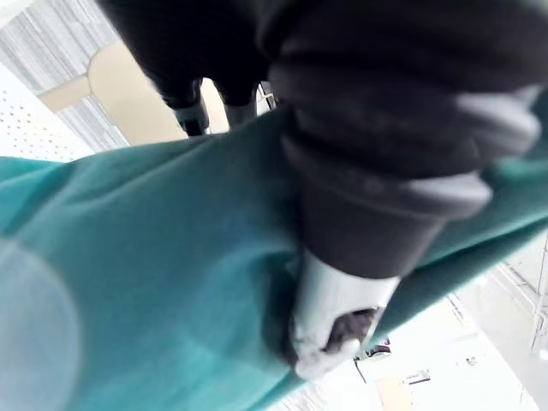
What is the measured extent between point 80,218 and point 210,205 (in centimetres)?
3.9

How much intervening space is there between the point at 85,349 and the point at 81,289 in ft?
0.06

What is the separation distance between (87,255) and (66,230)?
0.033 ft

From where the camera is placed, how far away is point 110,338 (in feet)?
0.26

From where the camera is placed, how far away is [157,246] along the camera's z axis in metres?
0.07

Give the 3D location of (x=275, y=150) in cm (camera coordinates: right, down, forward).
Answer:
(-0.1, -1.7, 7.1)

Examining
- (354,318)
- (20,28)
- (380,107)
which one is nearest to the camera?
(380,107)

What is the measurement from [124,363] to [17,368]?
0.04m

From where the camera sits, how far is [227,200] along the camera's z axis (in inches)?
2.83

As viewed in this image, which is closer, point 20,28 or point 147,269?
point 147,269

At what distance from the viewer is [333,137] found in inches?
2.17

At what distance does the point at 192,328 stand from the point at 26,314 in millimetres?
52

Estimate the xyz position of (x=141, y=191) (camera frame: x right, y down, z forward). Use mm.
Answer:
(-40, -6, 74)

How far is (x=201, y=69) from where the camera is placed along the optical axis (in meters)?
0.09

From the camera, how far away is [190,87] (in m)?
0.10

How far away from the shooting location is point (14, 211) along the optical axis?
0.08 meters

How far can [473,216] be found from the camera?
0.231ft

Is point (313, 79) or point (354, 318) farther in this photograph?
point (354, 318)

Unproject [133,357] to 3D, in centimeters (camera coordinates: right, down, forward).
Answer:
(-4.5, 4.4, 8.0)

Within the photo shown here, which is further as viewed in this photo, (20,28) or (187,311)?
(20,28)

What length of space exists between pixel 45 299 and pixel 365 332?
0.312 feet

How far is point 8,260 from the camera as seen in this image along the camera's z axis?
0.09 metres

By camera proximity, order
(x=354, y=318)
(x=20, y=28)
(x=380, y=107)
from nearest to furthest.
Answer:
(x=380, y=107)
(x=354, y=318)
(x=20, y=28)
